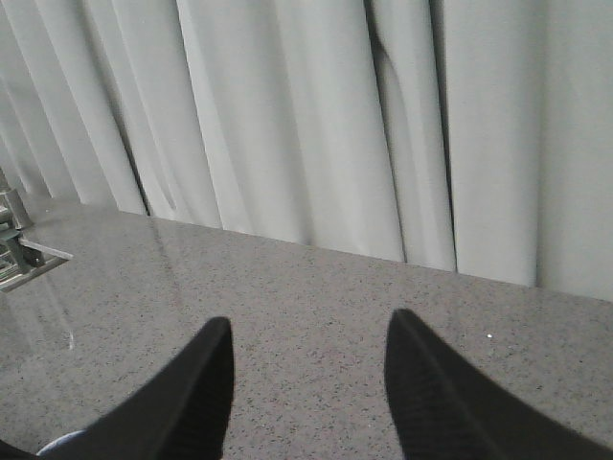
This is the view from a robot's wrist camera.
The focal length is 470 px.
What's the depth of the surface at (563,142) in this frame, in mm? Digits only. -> 517
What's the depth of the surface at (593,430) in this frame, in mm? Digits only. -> 388
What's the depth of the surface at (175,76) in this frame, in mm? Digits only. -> 774
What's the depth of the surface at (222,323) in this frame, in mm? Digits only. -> 108
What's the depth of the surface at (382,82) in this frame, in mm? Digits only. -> 598
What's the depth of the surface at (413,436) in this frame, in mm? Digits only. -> 94
